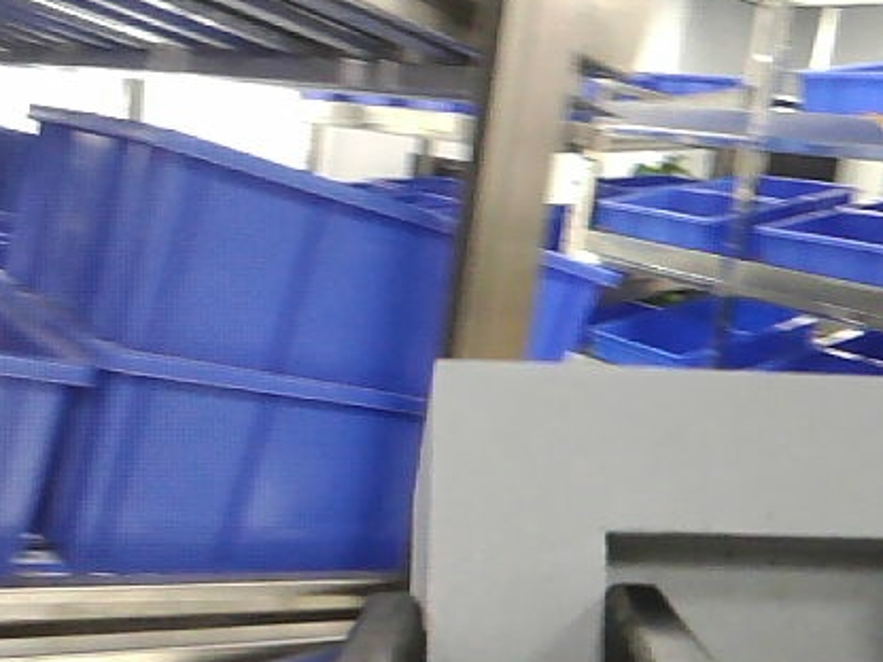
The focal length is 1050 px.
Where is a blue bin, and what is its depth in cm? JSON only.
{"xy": [185, 247], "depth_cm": 76.1}
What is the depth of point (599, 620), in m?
0.12
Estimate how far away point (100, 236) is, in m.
0.78
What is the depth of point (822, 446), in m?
0.13
